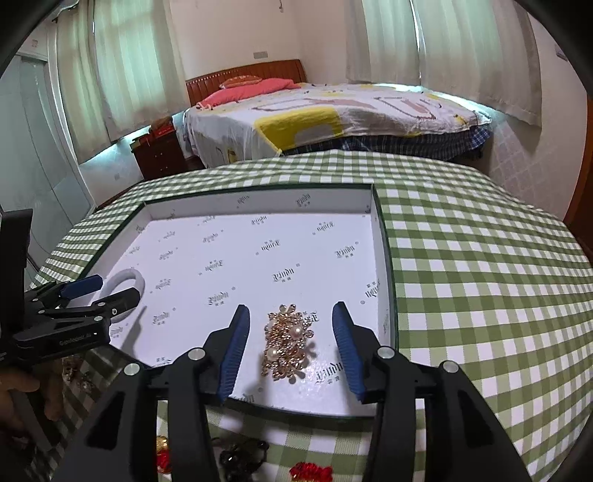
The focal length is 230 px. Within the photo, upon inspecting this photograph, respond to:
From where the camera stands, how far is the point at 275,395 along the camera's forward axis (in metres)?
0.122

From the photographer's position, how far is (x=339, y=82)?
1785 mm

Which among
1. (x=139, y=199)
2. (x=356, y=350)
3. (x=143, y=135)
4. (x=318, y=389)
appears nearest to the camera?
(x=356, y=350)

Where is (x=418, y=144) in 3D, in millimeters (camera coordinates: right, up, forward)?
(468, 399, 651)

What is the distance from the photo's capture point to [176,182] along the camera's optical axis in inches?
16.41

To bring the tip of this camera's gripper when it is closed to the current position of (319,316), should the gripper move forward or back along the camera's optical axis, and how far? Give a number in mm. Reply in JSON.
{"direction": "forward", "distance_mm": 30}

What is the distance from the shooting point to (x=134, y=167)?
6.290 ft

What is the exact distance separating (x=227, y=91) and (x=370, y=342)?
2248mm

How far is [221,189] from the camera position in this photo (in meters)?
0.263

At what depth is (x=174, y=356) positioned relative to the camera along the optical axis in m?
0.148

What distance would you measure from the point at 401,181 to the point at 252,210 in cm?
20.4

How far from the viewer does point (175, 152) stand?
5.868 ft

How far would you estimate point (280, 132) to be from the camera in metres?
0.456

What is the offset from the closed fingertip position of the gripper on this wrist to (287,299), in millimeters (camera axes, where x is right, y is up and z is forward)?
(-2, 1, 45)

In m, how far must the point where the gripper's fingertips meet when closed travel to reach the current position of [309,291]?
0.051

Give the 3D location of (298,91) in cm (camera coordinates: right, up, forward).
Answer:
(7.0, 115.5, 130.1)

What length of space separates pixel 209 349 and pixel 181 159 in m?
2.251

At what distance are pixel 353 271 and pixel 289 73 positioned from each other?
287.1 cm

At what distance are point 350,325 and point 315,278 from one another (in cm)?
9.1

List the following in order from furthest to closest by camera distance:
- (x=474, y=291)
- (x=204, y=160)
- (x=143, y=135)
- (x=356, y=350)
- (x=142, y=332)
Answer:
1. (x=143, y=135)
2. (x=204, y=160)
3. (x=142, y=332)
4. (x=474, y=291)
5. (x=356, y=350)

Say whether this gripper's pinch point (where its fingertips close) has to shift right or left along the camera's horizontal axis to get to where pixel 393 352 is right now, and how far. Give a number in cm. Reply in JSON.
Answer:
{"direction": "right", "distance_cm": 3.8}

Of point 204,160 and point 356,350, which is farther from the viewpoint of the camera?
point 204,160

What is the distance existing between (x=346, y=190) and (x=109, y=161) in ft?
8.665

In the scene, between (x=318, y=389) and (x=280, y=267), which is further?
(x=280, y=267)

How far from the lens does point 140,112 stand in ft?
5.176

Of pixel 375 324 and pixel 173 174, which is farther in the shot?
pixel 173 174

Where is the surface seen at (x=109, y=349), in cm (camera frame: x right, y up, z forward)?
(-17.6, -9.3, 15.5)
